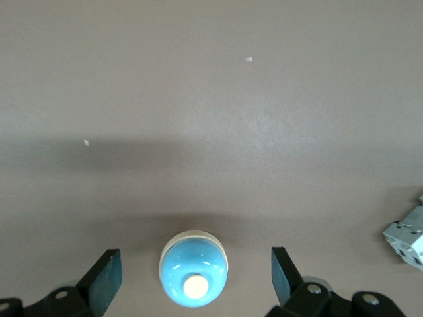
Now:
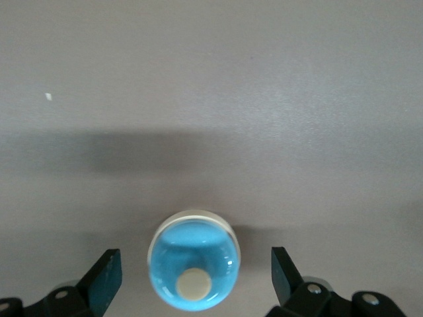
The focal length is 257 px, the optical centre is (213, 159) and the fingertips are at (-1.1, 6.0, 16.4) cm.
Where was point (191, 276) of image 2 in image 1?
[193, 279]
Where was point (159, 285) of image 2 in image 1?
[169, 288]
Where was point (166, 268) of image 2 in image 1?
[174, 274]
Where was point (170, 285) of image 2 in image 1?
[177, 287]
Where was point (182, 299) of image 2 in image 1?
[185, 297]
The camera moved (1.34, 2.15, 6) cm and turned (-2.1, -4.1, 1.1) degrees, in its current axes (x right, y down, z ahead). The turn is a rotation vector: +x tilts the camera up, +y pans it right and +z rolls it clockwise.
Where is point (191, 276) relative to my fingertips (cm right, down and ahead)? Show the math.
Match in image 1: (193, 279)
Lens distortion: small
Without the rotation = (193, 279) rotated by (2.1, 4.1, -1.1) degrees = (214, 268)
Shift in x = 214 - 191 = 23 px
Pixels from centre = 214 - 213 = 1 px
Depth = (focal length · move right - pixels from centre · move ahead) / shift = (257 · 1.34 - 1 · 6) / 23 = (344.38 - 6) / 23 = 338.38 / 23 = 14.7 cm
Right of the camera = (x - centre x) · depth / focal length = (191 - 213) · 14.7 / 257 = -1.3 cm
Down from the camera = (y - centre y) · depth / focal length = (276 - 159) · 14.7 / 257 = 6.7 cm
From the fingertips = (right, down, depth) - fingertips = (-1.3, 6.7, 14.7) - (-1.1, 6.0, 16.4) = (-0.2, 0.7, -1.7) cm
Is that point where the fingertips would close? yes
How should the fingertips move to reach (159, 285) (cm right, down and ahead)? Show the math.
Match in image 1: (169, 288)
Lens distortion: small
Without the rotation = (169, 288) rotated by (2.1, 4.1, -1.1) degrees = (191, 276)
Shift in x = 191 - 159 = 32 px
Pixels from centre = 191 - 213 = -22 px
Depth = (focal length · move right - pixels from centre · move ahead) / shift = (257 · 1.34 - (-22) · 6) / 32 = (344.38 - (-132)) / 32 = 476.38 / 32 = 14.9 cm
Right of the camera = (x - centre x) · depth / focal length = (159 - 213) · 14.9 / 257 = -3.1 cm
Down from the camera = (y - centre y) · depth / focal length = (285 - 159) · 14.9 / 257 = 7.3 cm
From the fingertips = (right, down, depth) - fingertips = (-3.1, 7.3, 14.9) - (-1.1, 6.0, 16.4) = (-2.0, 1.3, -1.5) cm
Is that point where the fingertips would close? maybe
